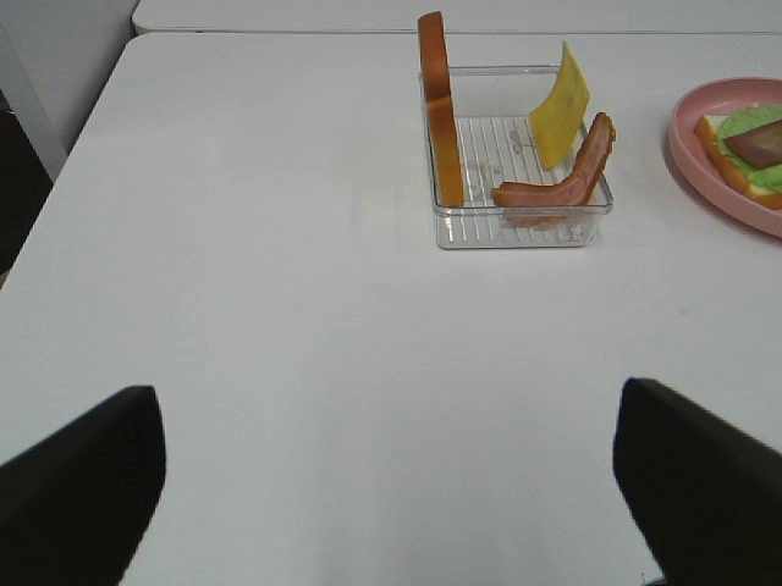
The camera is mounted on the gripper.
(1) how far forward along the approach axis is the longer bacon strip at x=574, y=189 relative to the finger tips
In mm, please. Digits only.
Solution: 384
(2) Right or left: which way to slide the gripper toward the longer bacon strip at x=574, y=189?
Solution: right
